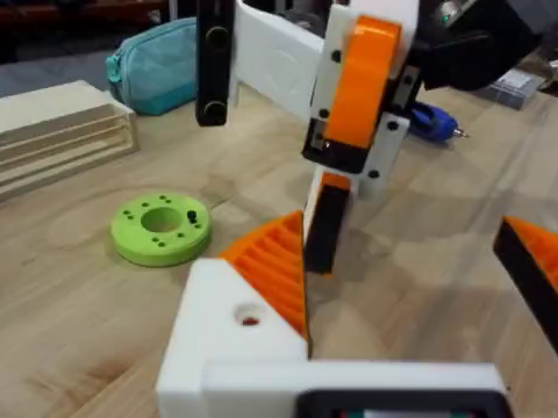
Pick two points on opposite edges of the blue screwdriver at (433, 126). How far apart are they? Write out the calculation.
True span ≈ 4.7 cm
Edges: (429, 140), (439, 109)
Span in the image = √((439 - 429)² + (140 - 109)²) = 33 px
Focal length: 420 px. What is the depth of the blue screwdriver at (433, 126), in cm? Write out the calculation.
Distance = focal length × true span / span in the image = 420 × 4.7 / 33 = 59.8 cm
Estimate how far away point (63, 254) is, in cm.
37.1
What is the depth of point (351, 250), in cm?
42.2
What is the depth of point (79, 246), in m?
0.382
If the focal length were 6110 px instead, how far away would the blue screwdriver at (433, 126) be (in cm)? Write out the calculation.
Distance = focal length × true span / span in the image = 6110 × 4.7 / 33 = 870.2 cm
